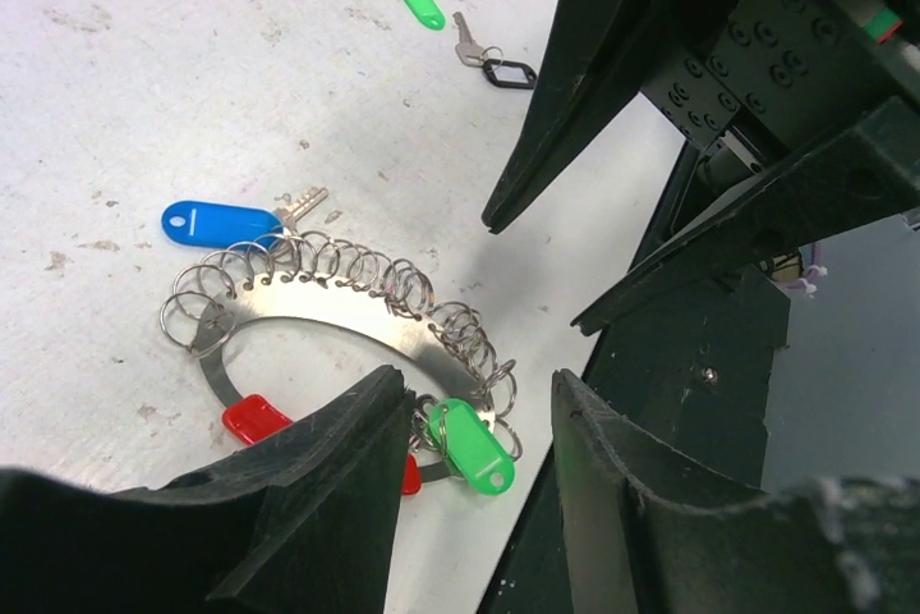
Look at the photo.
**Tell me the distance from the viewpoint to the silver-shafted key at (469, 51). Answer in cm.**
Estimated at 38.5 centimetres.

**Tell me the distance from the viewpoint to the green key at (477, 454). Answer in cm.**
Estimated at 24.1 centimetres.

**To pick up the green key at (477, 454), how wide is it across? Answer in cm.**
Around 2.1 centimetres across.

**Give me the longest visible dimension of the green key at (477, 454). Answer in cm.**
It comes to about 4.8 centimetres.

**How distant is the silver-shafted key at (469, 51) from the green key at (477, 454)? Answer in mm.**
roughly 284 millimetres

